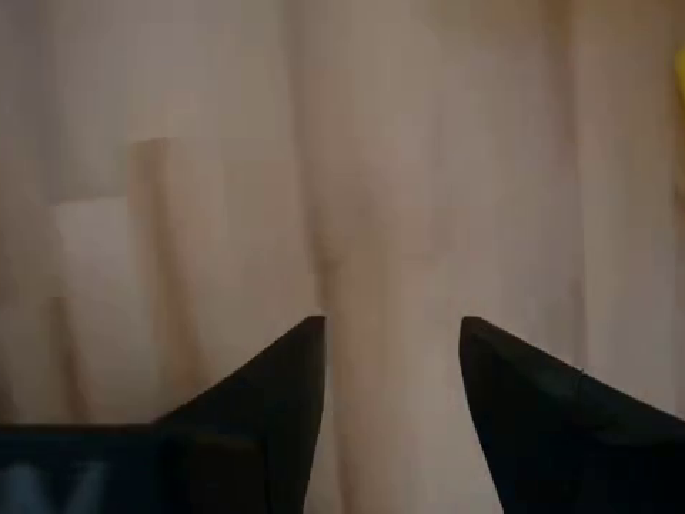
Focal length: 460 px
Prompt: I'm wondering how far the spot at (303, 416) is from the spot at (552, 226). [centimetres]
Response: 20.5 centimetres.

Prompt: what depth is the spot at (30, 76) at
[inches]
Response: 9.8 inches.

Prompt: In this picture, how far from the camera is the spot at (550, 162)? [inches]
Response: 9.3 inches.

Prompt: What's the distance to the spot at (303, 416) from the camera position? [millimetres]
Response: 79 millimetres.

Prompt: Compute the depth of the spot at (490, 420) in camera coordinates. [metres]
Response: 0.087 metres.

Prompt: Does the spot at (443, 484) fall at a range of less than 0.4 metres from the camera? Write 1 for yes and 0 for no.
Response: 1

